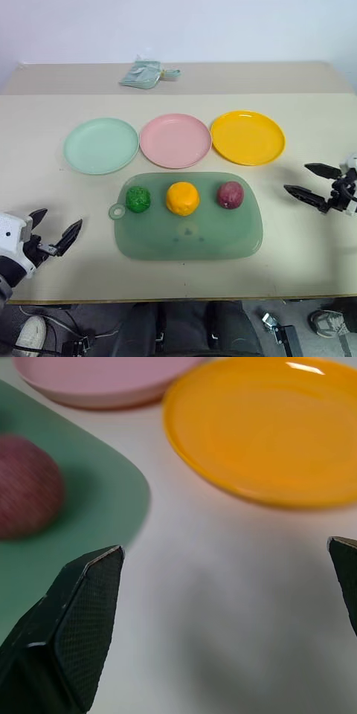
Query: Range to the yellow plate at (290,424) (centimetres)?
Result: 25.8 centimeters
Query: Now determine: the point at (125,486) or the red-purple ball at (8,486), which is farther from the camera?
Result: the point at (125,486)
Query: is the point at (234,702) behind the point at (181,401) depth-wise
Result: no
Query: I want to know how far the point at (174,692) is from the camera. (Unit: centimetres)
Result: 13.8 centimeters
Query: Camera-to-point at (274,376) range (centimetres)?
Result: 29.8 centimeters
